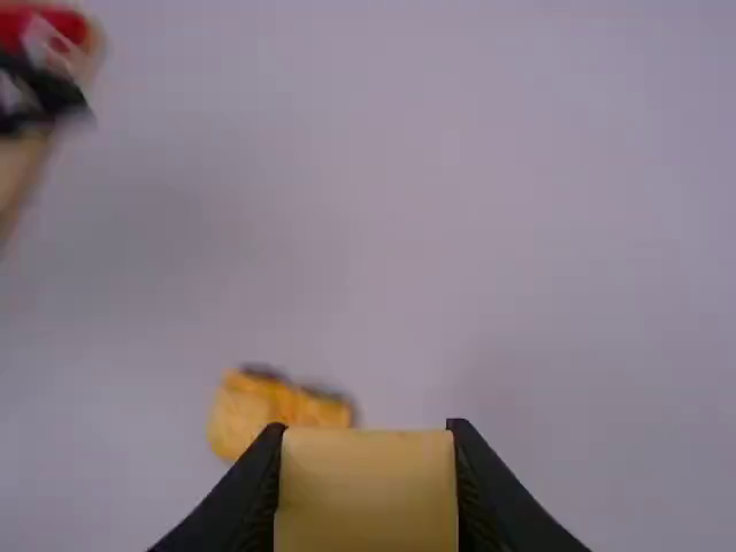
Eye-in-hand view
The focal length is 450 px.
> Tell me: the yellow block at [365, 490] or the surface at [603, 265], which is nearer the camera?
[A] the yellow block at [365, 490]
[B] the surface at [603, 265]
[A] the yellow block at [365, 490]
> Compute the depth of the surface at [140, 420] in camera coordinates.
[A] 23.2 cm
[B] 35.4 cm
[B] 35.4 cm
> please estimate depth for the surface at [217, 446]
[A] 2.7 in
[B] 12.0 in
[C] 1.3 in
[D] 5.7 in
[B] 12.0 in
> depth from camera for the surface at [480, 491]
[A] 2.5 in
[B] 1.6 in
[A] 2.5 in
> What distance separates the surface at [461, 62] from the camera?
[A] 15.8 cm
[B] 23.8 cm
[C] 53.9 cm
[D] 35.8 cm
[D] 35.8 cm
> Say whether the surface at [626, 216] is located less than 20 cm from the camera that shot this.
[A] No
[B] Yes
[A] No
